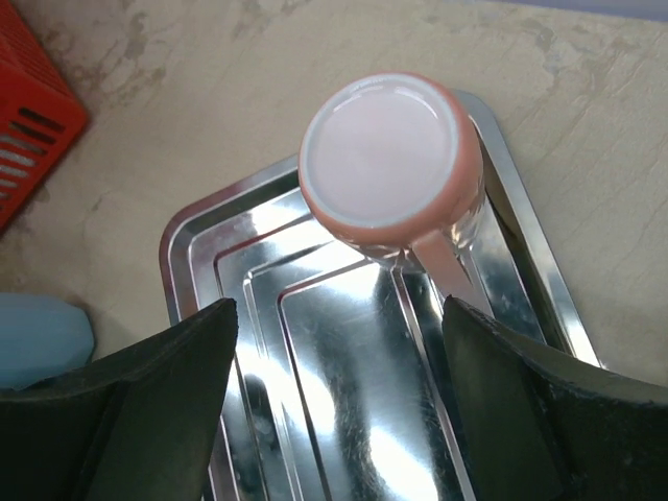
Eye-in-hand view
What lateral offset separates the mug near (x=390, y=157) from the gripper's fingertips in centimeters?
right by 2.2 centimetres
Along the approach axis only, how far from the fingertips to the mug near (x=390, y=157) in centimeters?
6.2 centimetres
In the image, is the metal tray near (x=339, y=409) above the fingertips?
no
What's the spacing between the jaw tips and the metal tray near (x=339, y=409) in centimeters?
13.7 centimetres
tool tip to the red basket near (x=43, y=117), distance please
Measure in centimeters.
34.6 centimetres
